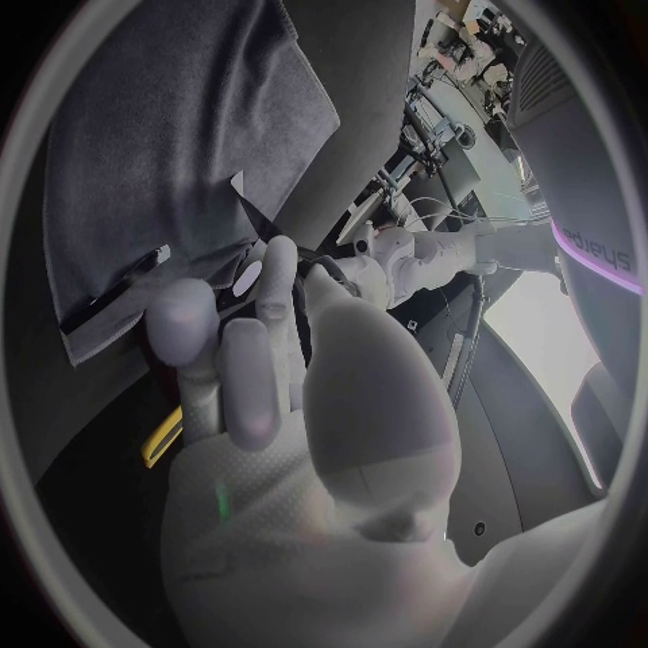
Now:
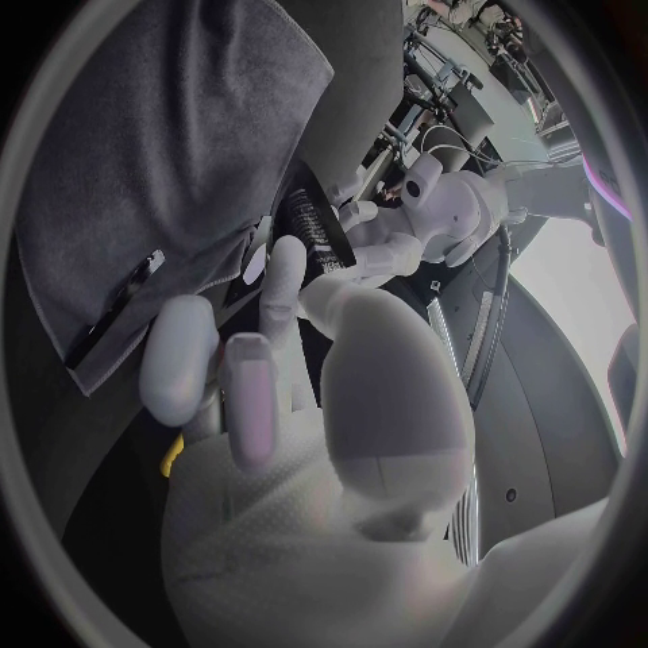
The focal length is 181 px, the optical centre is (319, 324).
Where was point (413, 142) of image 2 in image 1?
[403, 189]
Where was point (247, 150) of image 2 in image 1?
[257, 177]
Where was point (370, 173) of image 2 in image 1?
[360, 212]
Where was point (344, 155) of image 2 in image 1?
[338, 195]
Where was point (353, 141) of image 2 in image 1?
[347, 182]
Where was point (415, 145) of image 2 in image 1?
[404, 192]
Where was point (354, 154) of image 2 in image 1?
[347, 195]
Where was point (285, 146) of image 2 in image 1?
[288, 179]
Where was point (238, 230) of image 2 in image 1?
[236, 244]
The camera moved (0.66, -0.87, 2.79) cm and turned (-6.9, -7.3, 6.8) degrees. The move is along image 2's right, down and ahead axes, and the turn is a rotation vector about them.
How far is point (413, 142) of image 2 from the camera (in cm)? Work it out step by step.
Match in image 1: (403, 189)
Lens distortion: too large to triangulate
Depth ≈ 92.7 cm
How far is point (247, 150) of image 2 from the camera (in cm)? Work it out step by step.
Match in image 1: (257, 177)
Lens distortion: too large to triangulate
Depth ≈ 15.5 cm
